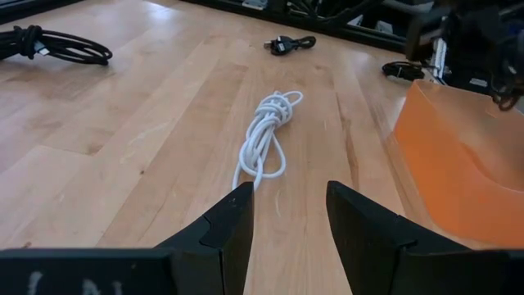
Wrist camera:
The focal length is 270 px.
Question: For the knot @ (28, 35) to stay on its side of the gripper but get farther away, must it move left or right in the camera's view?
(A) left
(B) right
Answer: (A) left

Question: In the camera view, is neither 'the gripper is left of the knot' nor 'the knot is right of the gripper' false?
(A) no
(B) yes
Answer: (A) no

